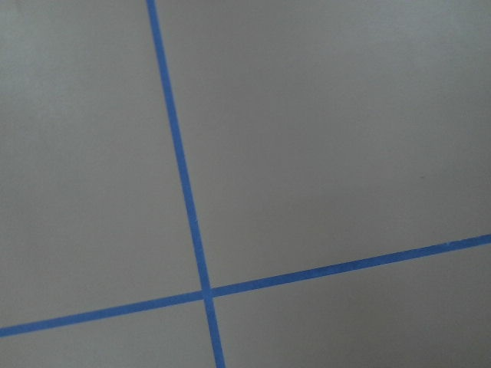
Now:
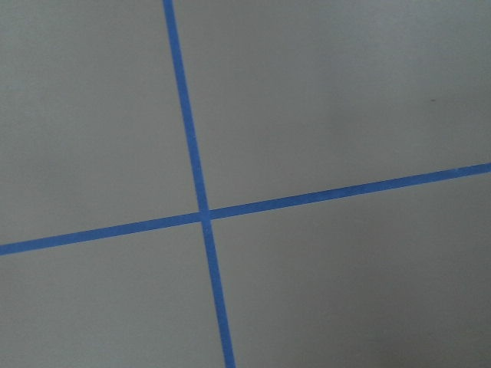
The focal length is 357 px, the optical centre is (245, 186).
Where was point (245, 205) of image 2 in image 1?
[245, 283]
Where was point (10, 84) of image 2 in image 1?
[29, 176]
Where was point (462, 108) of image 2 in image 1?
[452, 183]
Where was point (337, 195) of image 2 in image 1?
[332, 272]
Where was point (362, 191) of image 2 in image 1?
[356, 267]
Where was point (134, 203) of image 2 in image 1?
[142, 283]
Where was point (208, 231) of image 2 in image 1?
[210, 309]
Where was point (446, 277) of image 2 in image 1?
[441, 349]
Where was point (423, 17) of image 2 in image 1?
[410, 96]
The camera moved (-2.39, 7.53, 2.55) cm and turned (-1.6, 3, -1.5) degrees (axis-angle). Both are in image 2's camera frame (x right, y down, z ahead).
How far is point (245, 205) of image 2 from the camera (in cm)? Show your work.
Same point in image 1: (245, 283)
Lens distortion: small
Corrected for the turn = (245, 283) rotated by (1.6, -3, 1.5) degrees = (224, 272)
Shift in y = 272 - 205 = 67 px
Pixels from centre = 272 - 186 = 86 px
Depth = (focal length * move down - pixels from centre * move ahead) / shift = (357 * 7.53 - 86 * 2.55) / 67 = (2688.21 - 219.3) / 67 = 2468.91 / 67 = 36.8 cm
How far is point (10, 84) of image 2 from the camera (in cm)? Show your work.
Same point in image 1: (29, 176)
Lens distortion: small
Corrected for the turn = (29, 176) rotated by (1.6, -3, 1.5) degrees = (3, 159)
Shift in y = 159 - 84 = 75 px
Pixels from centre = 159 - 186 = -27 px
Depth = (focal length * move down - pixels from centre * move ahead) / shift = (357 * 7.53 - (-27) * 2.55) / 75 = (2688.21 - (-68.85)) / 75 = 2757.06 / 75 = 36.8 cm
